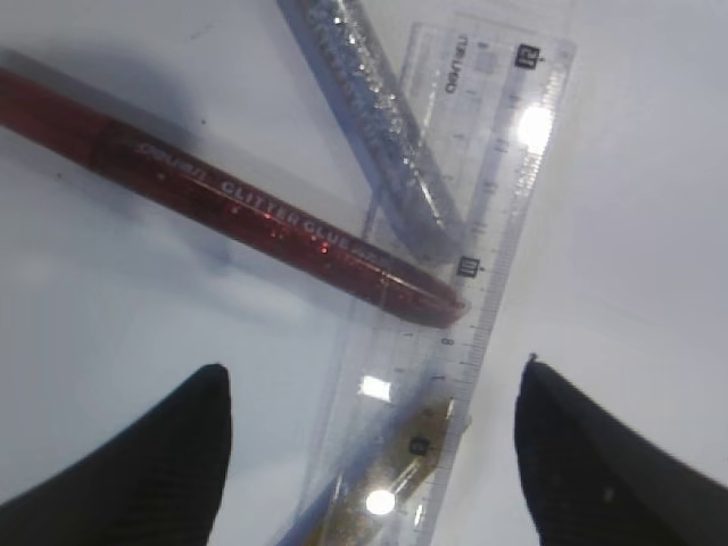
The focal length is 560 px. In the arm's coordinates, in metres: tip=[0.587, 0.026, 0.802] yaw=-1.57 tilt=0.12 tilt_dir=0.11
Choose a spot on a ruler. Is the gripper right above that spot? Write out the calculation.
Ruler: at (484, 82)
Spot straight below the gripper: (375, 345)
Error right in the image ≈ 0.025 m
Error up in the image ≈ 0.067 m
Image right, in the arm's axes = (cos(yaw), sin(yaw)) = (cos(-1.57), sin(-1.57)) = (0.001, -1.000)
Image up, in the arm's axes = (-sin(yaw), cos(yaw)) = (1.000, 0.001)
Move = error right · image right + error up · image up = 0.025 · (0.001, -1.000) + 0.067 · (1.000, 0.001) = (0.067, -0.025) m
Target = tip + move = (0.587, 0.026) + (0.067, -0.025) = (0.654, 0.001) m
Length of the move = √(0.067² + (-0.025)²) = 0.072 m
Lined up (within 0.02 m)? 0.072 ≥ 0.02, so no
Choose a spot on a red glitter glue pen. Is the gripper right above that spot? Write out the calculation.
Red glitter glue pen: at (105, 145)
Spot straight below the gripper: (375, 345)
Error right in the image ≈ -0.062 m
Error up in the image ≈ 0.052 m
Image right, in the arm's axes = (cos(yaw), sin(yaw)) = (cos(-1.57), sin(-1.57)) = (0.001, -1.000)
Image up, in the arm's axes = (-sin(yaw), cos(yaw)) = (1.000, 0.001)
Move = error right · image right + error up · image up = -0.062 · (0.001, -1.000) + 0.052 · (1.000, 0.001) = (0.052, 0.062) m
Target = tip + move = (0.587, 0.026) + (0.052, 0.062) = (0.639, 0.088) m
Length of the move = √(0.052² + 0.062²) = 0.081 m
Lined up (within 0.02 m)? 0.081 ≥ 0.02, so no
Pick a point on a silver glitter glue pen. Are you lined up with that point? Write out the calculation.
Silver glitter glue pen: at (332, 29)
Spot straight below the gripper: (375, 345)
Error right in the image ≈ -0.010 m
Error up in the image ≈ 0.079 m
Image right, in the arm's axes = (cos(yaw), sin(yaw)) = (cos(-1.57), sin(-1.57)) = (0.001, -1.000)
Image up, in the arm's axes = (-sin(yaw), cos(yaw)) = (1.000, 0.001)
Move = error right · image right + error up · image up = -0.010 · (0.001, -1.000) + 0.079 · (1.000, 0.001) = (0.079, 0.010) m
Target = tip + move = (0.587, 0.026) + (0.079, 0.010) = (0.666, 0.036) m
Length of the move = √(0.079² + 0.010²) = 0.080 m
Lined up (within 0.02 m)? 0.080 ≥ 0.02, so no
